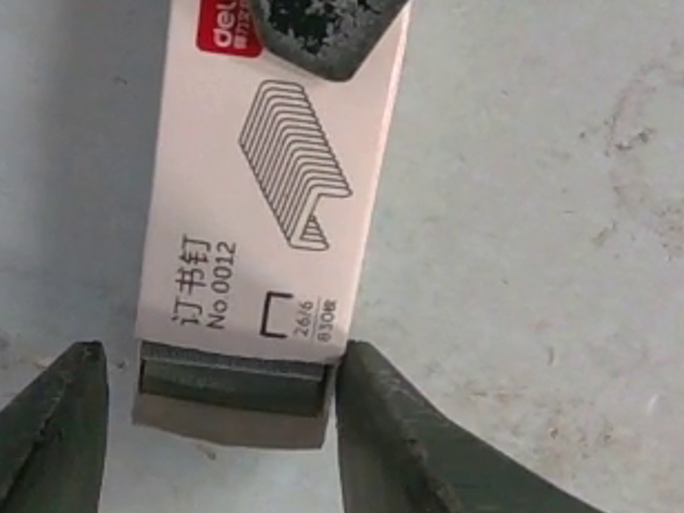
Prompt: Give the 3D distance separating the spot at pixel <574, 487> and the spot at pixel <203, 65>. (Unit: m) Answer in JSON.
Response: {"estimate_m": 0.09}

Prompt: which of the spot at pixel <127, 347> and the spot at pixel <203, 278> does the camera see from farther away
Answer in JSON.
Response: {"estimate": "spot at pixel <127, 347>"}

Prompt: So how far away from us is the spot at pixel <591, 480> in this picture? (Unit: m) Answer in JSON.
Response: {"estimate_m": 0.16}

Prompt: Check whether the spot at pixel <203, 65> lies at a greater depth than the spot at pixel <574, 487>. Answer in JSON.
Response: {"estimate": false}

